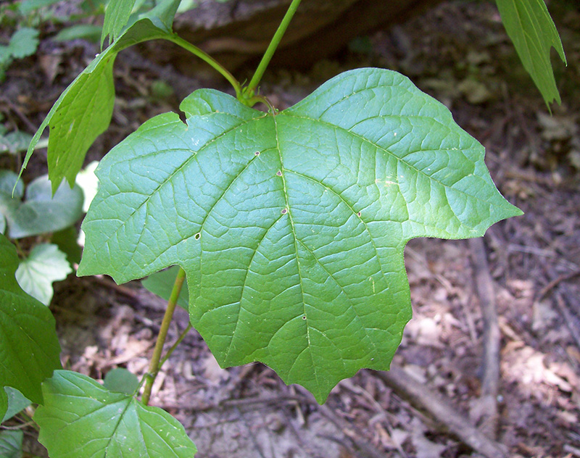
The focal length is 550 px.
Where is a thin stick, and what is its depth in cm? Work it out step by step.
Pixel: (488, 340)
Edges: (482, 239), (491, 436)
Apparent size = sqrt((491 - 482)**2 + (436 - 239)**2) = 197 px
True size ~ 9.8 cm
Depth = focal length * true size / apparent size = 550 * 9.8 / 197 = 27.4 cm
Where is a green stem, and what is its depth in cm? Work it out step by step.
Pixel: (162, 336)
Edges: (143, 403), (182, 269)
Apparent size = sqrt((182 - 143)**2 + (403 - 269)**2) = 140 px
True size ~ 4.0 cm
Depth = focal length * true size / apparent size = 550 * 4.0 / 140 = 15.7 cm
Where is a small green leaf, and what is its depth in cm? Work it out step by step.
Pixel: (292, 217)
Edges: (85, 243), (513, 206)
Apparent size = sqrt((513 - 85)**2 + (243 - 206)**2) = 430 px
True size ~ 10.0 cm
Depth = focal length * true size / apparent size = 550 * 10.0 / 430 = 12.8 cm
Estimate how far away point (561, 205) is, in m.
0.370
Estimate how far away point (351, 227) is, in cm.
12.8
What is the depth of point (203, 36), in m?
0.337
